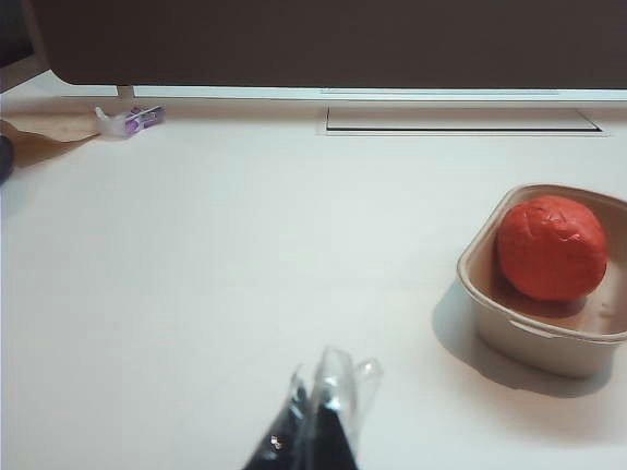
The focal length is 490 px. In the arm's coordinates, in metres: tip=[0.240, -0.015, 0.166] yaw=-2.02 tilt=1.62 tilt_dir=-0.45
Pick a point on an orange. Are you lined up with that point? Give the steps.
Orange: pixel (553, 246)
Where the gripper would land, going straight down: below the picture
Error right in the picture ~ 0.134 m
Error up in the picture ~ 0.212 m
Picture right, in the arm's axes = (cos(yaw), sin(yaw)) = (cos(-2.02), sin(-2.02)) = (-0.434, -0.901)
Picture up, in the arm's axes = (-sin(yaw), cos(yaw)) = (0.901, -0.434)
Move = error right * picture right + error up * picture up = 0.134 * (-0.434, -0.901) + 0.212 * (0.901, -0.434) = (0.133, -0.213) m
Target = tip + move = (0.240, -0.015) + (0.133, -0.213) = (0.373, -0.228) m
Length of the move = sqrt(0.133**2 + (-0.213)**2) = 0.251 m
Lined up (within 0.02 m)? 0.251 >= 0.02, so no
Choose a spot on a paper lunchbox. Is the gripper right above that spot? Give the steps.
Paper lunchbox: pixel (523, 328)
Where the gripper would land, going straight down: below the picture
Error right in the picture ~ 0.098 m
Error up in the picture ~ 0.147 m
Picture right, in the arm's axes = (cos(yaw), sin(yaw)) = (cos(-2.02), sin(-2.02)) = (-0.434, -0.901)
Picture up, in the arm's axes = (-sin(yaw), cos(yaw)) = (0.901, -0.434)
Move = error right * picture right + error up * picture up = 0.098 * (-0.434, -0.901) + 0.147 * (0.901, -0.434) = (0.090, -0.152) m
Target = tip + move = (0.240, -0.015) + (0.090, -0.152) = (0.330, -0.167) m
Length of the move = sqrt(0.090**2 + (-0.152)**2) = 0.177 m
Lined up (within 0.02 m)? 0.177 >= 0.02, so no
